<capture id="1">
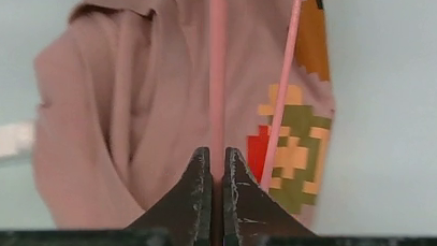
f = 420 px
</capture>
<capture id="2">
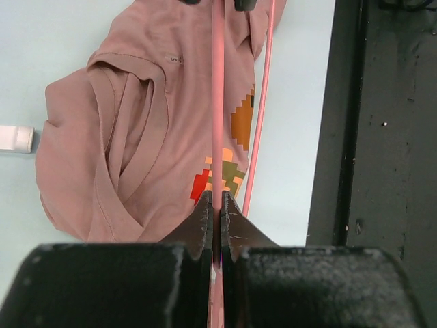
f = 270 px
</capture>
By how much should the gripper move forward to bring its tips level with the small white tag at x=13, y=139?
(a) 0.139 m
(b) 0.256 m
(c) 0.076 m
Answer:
(a) 0.139 m
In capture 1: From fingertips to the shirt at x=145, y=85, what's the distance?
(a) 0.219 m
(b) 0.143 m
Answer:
(b) 0.143 m
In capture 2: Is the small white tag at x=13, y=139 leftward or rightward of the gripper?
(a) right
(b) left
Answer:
(b) left
